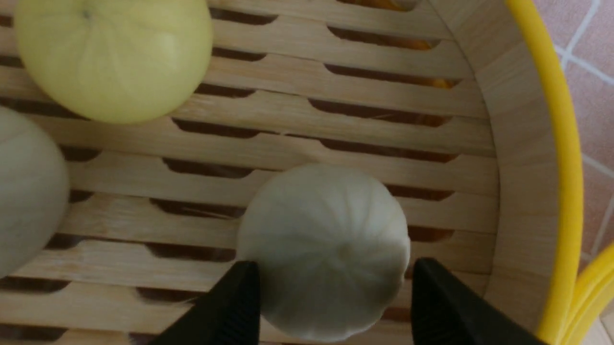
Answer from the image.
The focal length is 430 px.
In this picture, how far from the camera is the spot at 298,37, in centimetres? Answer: 16.3 centimetres from the camera.
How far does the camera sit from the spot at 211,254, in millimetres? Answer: 148 millimetres or so.
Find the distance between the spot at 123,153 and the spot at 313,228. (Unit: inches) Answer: About 3.1 inches.
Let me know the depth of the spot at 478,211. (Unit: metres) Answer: Somewhere near 0.160 metres.
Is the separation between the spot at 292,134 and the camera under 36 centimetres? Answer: Yep
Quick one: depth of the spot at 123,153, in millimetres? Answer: 149 millimetres from the camera.
